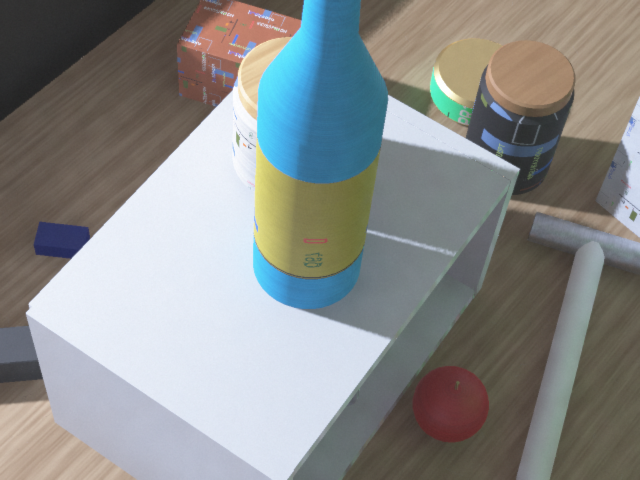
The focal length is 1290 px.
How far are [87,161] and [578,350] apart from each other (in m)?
0.460

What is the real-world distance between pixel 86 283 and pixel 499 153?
0.400m

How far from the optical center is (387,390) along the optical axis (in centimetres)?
103.5

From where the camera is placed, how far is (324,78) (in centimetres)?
70.5

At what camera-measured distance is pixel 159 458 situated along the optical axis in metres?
0.924

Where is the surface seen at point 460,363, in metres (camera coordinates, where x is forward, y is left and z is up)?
(1.067, -0.116, -0.102)

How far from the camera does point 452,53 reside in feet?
3.947

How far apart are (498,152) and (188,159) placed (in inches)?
11.75

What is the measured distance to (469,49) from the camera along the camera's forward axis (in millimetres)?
1207

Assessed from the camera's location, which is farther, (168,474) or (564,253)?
(564,253)

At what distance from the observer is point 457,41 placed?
121.4 cm

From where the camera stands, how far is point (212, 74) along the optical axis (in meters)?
1.158

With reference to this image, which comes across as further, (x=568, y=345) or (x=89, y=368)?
(x=568, y=345)

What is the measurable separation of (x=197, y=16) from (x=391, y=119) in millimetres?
266

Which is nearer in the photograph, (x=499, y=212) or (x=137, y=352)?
(x=137, y=352)

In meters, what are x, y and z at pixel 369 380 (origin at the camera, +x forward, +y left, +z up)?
(1.039, -0.040, -0.113)

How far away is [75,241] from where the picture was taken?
1089 millimetres
